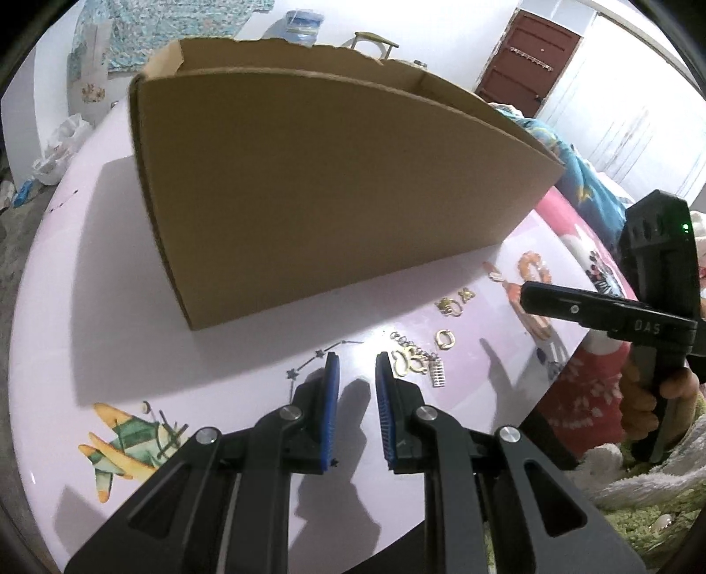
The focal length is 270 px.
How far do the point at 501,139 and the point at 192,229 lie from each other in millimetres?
131

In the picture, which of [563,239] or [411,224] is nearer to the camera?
[411,224]

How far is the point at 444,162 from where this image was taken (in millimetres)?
98

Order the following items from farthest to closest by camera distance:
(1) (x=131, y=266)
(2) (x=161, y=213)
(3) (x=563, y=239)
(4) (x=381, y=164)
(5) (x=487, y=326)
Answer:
(3) (x=563, y=239), (5) (x=487, y=326), (1) (x=131, y=266), (4) (x=381, y=164), (2) (x=161, y=213)

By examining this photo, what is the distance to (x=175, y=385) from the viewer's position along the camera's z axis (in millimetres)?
99

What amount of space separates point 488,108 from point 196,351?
33.0cm

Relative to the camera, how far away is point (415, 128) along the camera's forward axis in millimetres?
75

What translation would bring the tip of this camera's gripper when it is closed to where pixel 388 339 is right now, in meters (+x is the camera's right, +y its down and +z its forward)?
(0.019, -0.012, 0.018)

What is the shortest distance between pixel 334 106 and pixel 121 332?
137 mm

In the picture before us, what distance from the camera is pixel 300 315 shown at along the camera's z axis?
0.14 metres

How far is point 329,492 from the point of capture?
0.10 metres

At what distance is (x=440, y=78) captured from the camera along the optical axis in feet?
0.78

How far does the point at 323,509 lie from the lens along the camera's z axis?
3.54 inches

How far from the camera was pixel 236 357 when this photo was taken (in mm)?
117

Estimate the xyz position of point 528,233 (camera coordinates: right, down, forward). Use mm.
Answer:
(219, -81, 283)

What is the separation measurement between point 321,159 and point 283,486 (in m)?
0.09

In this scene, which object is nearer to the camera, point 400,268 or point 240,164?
point 240,164

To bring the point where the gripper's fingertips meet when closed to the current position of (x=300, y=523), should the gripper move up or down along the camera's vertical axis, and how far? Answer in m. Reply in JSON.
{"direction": "down", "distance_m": 0.060}

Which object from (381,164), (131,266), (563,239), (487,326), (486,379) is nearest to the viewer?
(381,164)

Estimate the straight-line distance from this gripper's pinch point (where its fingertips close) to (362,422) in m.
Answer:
0.03

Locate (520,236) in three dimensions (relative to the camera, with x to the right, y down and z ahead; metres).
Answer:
(0.201, -0.074, 0.277)

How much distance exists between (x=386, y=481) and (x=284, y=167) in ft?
0.43

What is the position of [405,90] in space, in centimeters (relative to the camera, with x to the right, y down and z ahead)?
(6.5, -26.2, 26.6)

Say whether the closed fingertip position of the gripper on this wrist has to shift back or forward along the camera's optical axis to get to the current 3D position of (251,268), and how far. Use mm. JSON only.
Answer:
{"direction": "back", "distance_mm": 30}

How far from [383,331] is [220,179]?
0.378 ft

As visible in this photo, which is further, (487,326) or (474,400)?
(487,326)

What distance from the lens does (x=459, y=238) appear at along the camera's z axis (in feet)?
0.60
